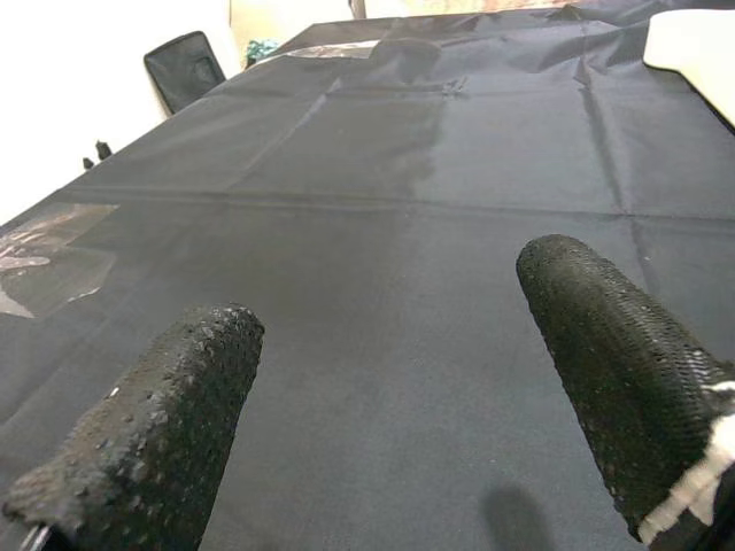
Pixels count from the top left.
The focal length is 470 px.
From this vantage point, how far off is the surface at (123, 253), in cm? The surface at (123, 253) is at a depth of 31.2 cm.
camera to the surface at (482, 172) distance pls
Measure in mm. In this image, the depth of the surface at (482, 172) is roughly 337 mm.
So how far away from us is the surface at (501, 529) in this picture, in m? The surface at (501, 529) is at a depth of 0.157 m.
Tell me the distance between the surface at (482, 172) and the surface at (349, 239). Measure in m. The distance of the surface at (482, 172) from the surface at (349, 239) is about 0.114 m.
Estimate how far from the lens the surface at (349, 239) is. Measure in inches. The estimated depth of the surface at (349, 239) from the camera is 11.5 in.
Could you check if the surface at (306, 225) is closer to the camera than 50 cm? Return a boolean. true
